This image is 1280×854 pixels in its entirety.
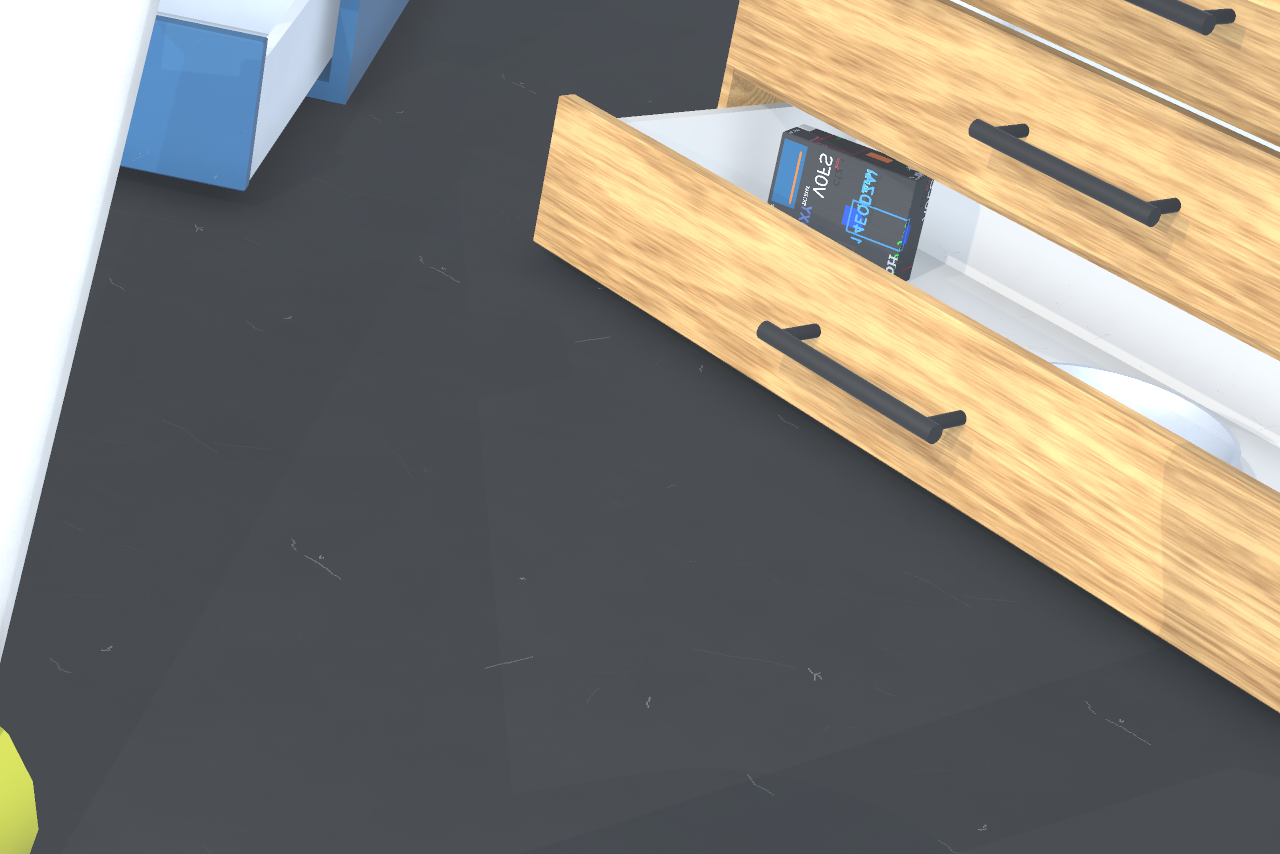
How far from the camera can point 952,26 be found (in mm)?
1519

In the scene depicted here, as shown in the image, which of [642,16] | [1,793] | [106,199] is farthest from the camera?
[642,16]

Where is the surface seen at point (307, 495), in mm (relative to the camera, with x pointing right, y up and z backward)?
(-161, -33, -1288)

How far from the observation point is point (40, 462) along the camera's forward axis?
702 millimetres

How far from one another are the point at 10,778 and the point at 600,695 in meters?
0.424

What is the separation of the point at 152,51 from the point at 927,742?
666 mm

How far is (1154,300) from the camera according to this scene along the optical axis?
1594mm

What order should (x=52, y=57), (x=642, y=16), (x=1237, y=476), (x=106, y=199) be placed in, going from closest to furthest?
(x=52, y=57), (x=106, y=199), (x=1237, y=476), (x=642, y=16)

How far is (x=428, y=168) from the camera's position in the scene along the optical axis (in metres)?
1.729

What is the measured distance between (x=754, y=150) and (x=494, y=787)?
0.707m

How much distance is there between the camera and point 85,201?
65.9 centimetres

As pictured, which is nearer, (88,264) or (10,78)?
(10,78)

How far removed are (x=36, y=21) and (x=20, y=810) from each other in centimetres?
26.5

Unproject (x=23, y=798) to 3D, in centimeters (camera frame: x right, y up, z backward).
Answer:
(-18.2, -11.0, -78.4)

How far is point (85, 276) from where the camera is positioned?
0.677 m

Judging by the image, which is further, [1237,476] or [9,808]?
[1237,476]

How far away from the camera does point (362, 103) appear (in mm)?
1821

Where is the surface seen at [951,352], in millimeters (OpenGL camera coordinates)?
(161, 39, -1375)

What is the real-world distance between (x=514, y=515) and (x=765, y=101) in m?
0.494

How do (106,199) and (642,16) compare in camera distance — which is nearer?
(106,199)

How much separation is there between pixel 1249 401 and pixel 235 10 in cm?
76.3

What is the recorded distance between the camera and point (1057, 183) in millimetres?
1478

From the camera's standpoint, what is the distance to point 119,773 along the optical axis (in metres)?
1.047
